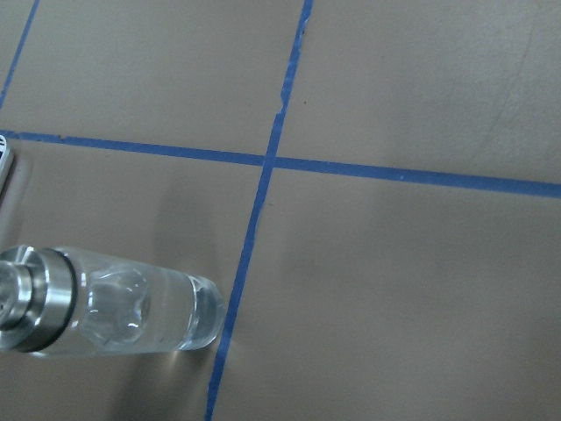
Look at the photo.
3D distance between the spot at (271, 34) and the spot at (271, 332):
11 inches
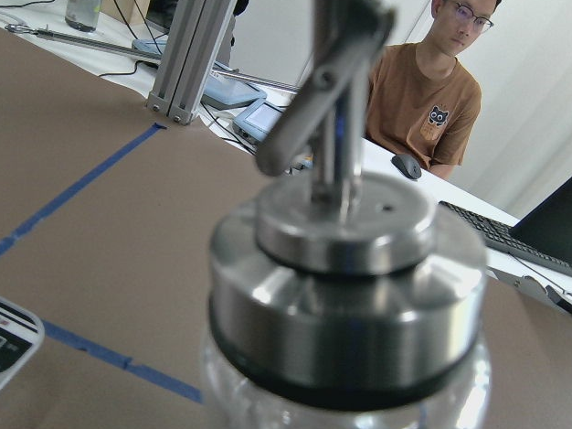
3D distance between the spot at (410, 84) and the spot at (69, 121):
48 inches
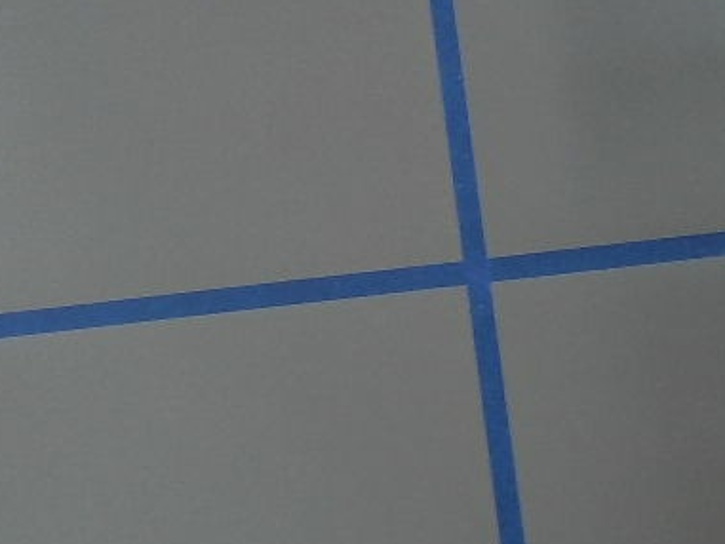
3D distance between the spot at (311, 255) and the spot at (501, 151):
4 inches
